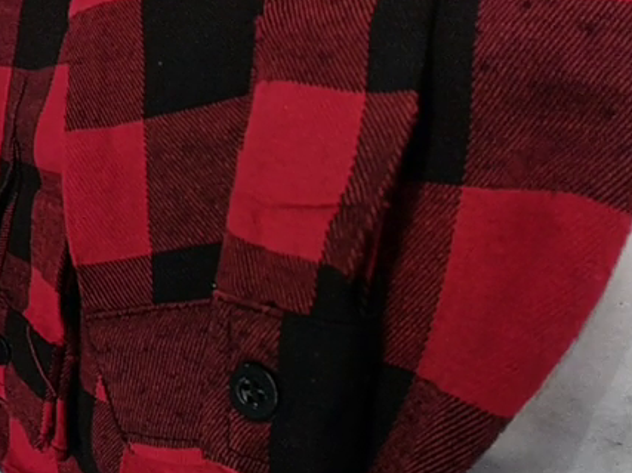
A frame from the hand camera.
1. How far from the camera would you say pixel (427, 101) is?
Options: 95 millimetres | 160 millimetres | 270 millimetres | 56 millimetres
95 millimetres
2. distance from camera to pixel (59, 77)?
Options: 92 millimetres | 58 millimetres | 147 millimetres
147 millimetres
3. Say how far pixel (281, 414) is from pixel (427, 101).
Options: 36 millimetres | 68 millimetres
68 millimetres
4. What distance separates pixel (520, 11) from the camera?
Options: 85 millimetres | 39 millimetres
85 millimetres
